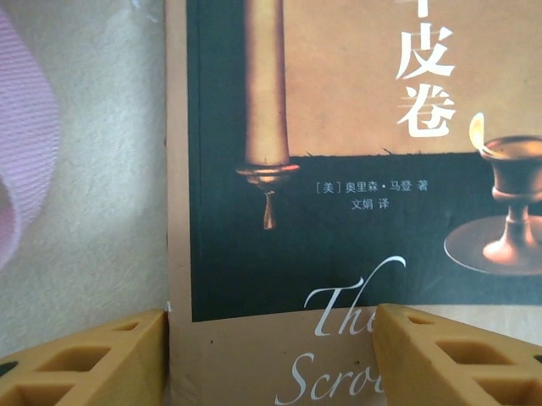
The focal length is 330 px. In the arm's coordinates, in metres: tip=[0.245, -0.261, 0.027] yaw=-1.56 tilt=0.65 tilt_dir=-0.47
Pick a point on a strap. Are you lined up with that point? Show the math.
Strap: at (25, 169)
Where the gripper would land, going straight down: (270, 321)
Gap right in the image: about -0.066 m
Gap up in the image: about 0.041 m
Image right, in the arm's axes = (cos(yaw), sin(yaw)) = (cos(-1.56), sin(-1.56)) = (0.011, -1.000)
Image up, in the arm's axes = (-sin(yaw), cos(yaw)) = (1.000, 0.011)
Move = gap right * image right + gap up * image up = -0.066 * (0.011, -1.000) + 0.041 * (1.000, 0.011) = (0.040, 0.066) m
Goal = tip + move = (0.245, -0.261) + (0.040, 0.066) = (0.285, -0.195) m
Distance to move = sqrt(0.040^2 + 0.066^2) = 0.077 m
Lined up (within 0.02 m)? 0.077 >= 0.02, so no
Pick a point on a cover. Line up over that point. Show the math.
Cover: at (339, 211)
Where the gripper would land, going straight down: (270, 321)
Gap right in the image: about 0.015 m
Gap up in the image: about 0.031 m
Image right, in the arm's axes = (cos(yaw), sin(yaw)) = (cos(-1.56), sin(-1.56)) = (0.011, -1.000)
Image up, in the arm's axes = (-sin(yaw), cos(yaw)) = (1.000, 0.011)
Move = gap right * image right + gap up * image up = 0.015 * (0.011, -1.000) + 0.031 * (1.000, 0.011) = (0.031, -0.015) m
Goal = tip + move = (0.245, -0.261) + (0.031, -0.015) = (0.276, -0.276) m
Distance to move = sqrt(0.031^2 + (-0.015)^2) = 0.034 m
Lined up before moving (within 0.02 m)? 0.034 >= 0.02, so no
